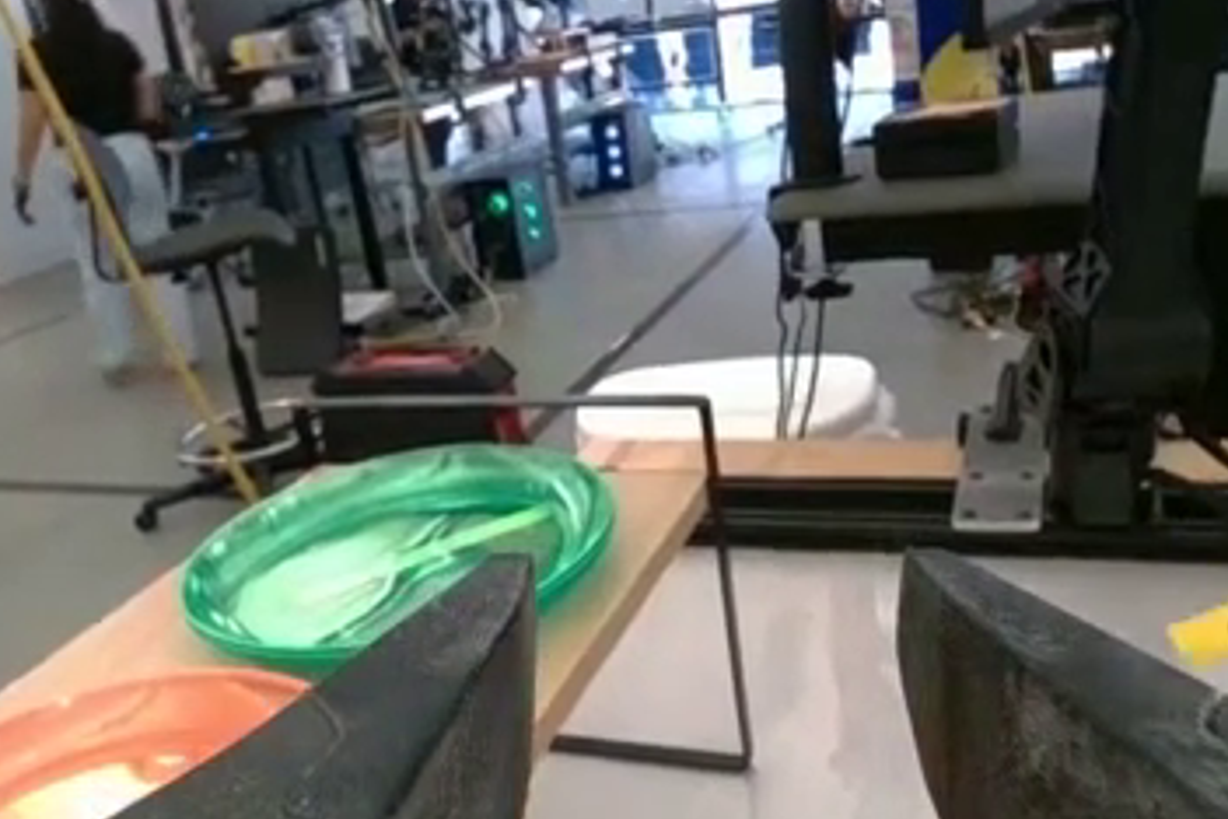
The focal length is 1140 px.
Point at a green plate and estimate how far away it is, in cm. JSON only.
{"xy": [313, 572], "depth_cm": 41.0}
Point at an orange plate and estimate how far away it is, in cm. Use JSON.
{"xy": [33, 782], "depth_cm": 31.8}
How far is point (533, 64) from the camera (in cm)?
457.5
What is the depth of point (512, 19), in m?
4.630
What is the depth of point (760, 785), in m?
0.503
